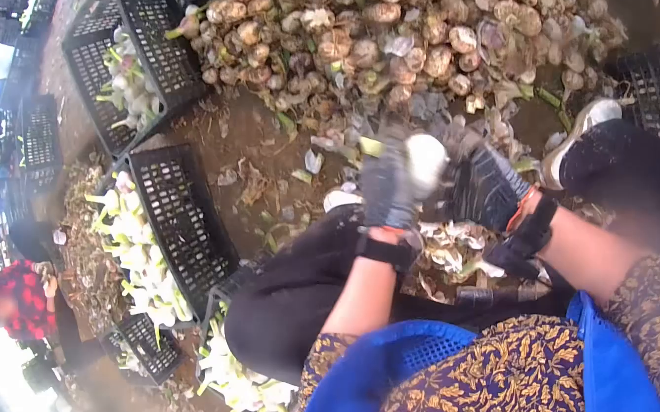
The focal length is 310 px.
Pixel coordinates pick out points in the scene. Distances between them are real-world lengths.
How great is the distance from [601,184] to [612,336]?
332 millimetres

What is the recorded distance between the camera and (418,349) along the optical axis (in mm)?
310

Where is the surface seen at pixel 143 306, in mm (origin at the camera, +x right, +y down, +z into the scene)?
(-542, 273, 713)

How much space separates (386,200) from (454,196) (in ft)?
0.348

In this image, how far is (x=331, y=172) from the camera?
659 millimetres

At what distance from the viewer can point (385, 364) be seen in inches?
11.29

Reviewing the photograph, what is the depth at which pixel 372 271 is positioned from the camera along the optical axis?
0.314 meters

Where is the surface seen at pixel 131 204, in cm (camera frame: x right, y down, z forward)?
(-48.8, -0.6, 62.8)

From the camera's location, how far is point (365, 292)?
310mm

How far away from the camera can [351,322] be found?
0.304m

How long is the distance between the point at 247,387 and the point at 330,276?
50.5 cm

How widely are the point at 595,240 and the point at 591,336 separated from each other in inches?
4.39

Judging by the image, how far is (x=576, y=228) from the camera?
229 millimetres

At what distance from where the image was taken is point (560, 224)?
0.786 feet

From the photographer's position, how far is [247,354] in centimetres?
34.9

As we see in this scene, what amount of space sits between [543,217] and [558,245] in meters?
0.035

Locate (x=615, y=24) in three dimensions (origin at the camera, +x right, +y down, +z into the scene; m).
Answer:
(0.554, -0.390, 0.323)

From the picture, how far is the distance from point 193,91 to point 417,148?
1.962 feet
